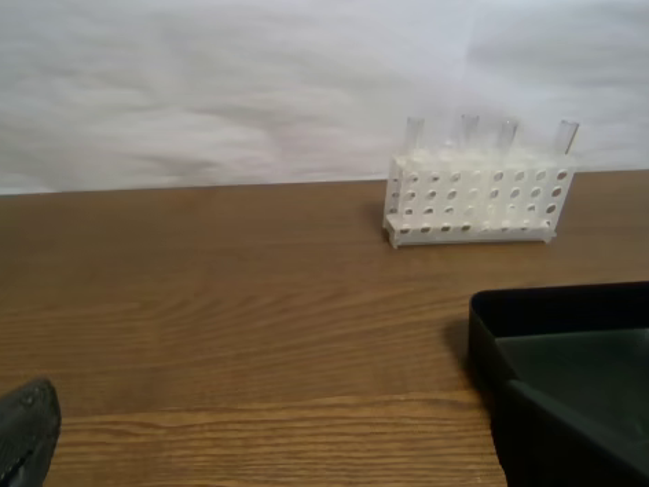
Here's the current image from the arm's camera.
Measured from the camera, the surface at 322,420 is 29.9 centimeters away.
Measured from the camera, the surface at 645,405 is 32.9 centimeters away.
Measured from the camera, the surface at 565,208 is 59.8 centimeters away.
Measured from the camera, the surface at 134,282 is 41.9 centimeters away.
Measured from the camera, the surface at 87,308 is 38.2 centimeters away.
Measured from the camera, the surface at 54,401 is 9.2 centimeters away.
